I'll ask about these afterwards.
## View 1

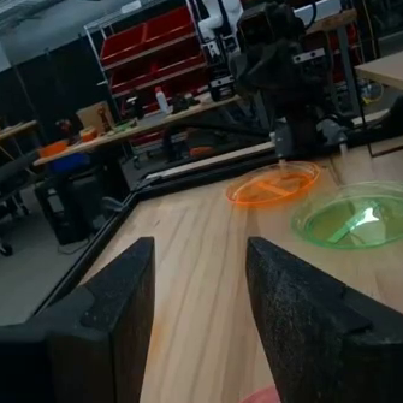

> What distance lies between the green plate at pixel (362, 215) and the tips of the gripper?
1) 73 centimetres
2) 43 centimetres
2
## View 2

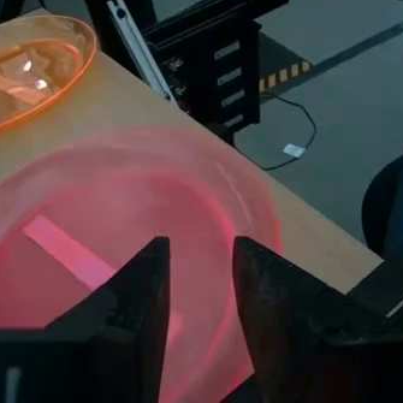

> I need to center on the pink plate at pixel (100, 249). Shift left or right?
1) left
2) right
1
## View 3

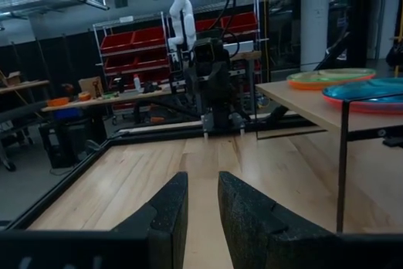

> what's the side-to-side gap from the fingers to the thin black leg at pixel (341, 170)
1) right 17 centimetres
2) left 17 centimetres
1
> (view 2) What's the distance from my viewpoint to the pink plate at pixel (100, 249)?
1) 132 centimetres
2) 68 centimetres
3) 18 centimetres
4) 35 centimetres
3
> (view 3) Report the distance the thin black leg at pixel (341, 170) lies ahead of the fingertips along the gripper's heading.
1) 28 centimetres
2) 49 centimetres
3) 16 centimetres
3
